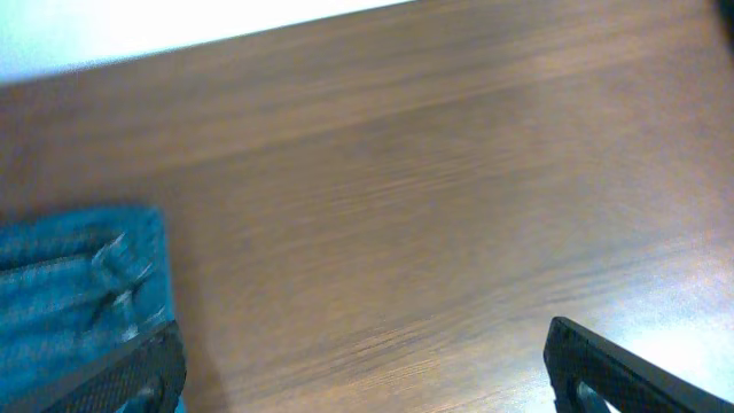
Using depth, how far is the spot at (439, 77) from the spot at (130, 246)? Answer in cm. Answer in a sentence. From the spot at (439, 77) to the spot at (130, 246) it is 39.7cm.
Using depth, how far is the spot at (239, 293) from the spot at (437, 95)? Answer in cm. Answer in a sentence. From the spot at (239, 293) to the spot at (437, 95) it is 32.9cm.
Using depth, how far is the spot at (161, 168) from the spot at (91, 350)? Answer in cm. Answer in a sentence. From the spot at (161, 168) to the spot at (91, 350) it is 19.6cm.
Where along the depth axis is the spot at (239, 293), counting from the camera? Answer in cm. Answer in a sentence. Measured from the camera, the spot at (239, 293) is 40.1cm away.
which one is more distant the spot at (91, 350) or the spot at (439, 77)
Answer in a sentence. Of the two, the spot at (91, 350) and the spot at (439, 77), the farther is the spot at (439, 77).
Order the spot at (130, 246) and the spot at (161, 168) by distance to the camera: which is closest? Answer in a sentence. The nearer to the camera, of the spot at (130, 246) and the spot at (161, 168), is the spot at (130, 246).
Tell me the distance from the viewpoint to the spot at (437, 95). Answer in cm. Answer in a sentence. From where the picture was taken, the spot at (437, 95) is about 46.3cm away.
